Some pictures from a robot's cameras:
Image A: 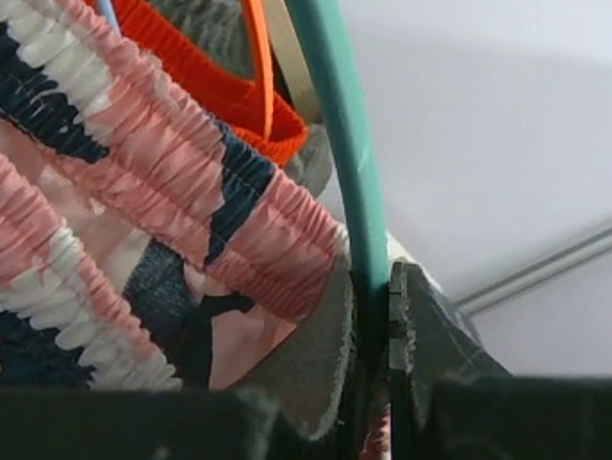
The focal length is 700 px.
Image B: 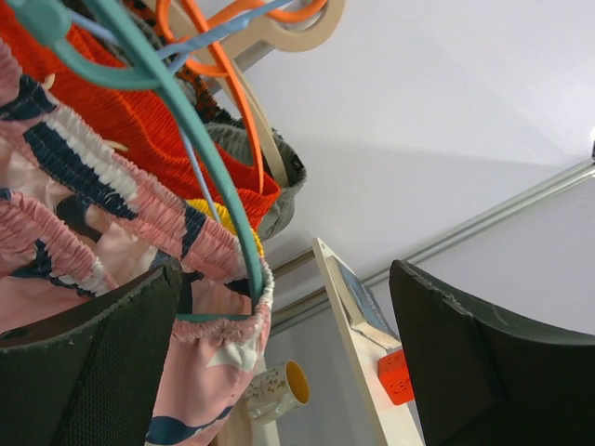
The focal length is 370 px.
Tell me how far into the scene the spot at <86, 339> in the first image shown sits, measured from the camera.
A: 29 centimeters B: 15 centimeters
B: 15 centimeters
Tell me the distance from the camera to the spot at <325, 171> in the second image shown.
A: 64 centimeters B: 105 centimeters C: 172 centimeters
A: 64 centimeters
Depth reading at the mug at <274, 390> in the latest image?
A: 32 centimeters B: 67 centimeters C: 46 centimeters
B: 67 centimeters
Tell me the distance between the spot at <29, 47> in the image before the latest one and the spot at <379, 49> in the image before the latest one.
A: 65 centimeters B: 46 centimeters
B: 46 centimeters
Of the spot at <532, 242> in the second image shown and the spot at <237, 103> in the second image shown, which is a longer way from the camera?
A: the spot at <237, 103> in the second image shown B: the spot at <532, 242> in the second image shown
B: the spot at <532, 242> in the second image shown
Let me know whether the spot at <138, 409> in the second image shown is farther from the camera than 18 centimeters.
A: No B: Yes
A: No
